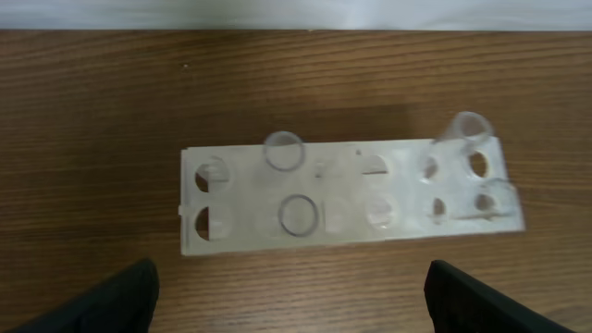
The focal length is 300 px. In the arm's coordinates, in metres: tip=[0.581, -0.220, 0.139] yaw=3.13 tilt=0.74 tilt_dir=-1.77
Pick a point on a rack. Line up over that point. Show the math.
Rack: pixel (342, 200)
Going straight down, the gripper lands at: (270, 258)
Offset right in the image ≈ 0.034 m
Offset up in the image ≈ 0.034 m
Image right, in the arm's axes = (cos(yaw), sin(yaw)) = (cos(3.13), sin(3.13)) = (-1.000, 0.012)
Image up, in the arm's axes = (-sin(yaw), cos(yaw)) = (-0.012, -1.000)
Move = offset right × image right + offset up × image up = 0.034 × (-1.000, 0.012) + 0.034 × (-0.012, -1.000) = (-0.034, -0.034) m
Target = tip + move = (0.581, -0.220) + (-0.034, -0.034) = (0.547, -0.254) m
Distance to move = √((-0.034)² + (-0.034)²) = 0.048 m
Lined up already (within 0.02 m)? 0.048 ≥ 0.02, so no
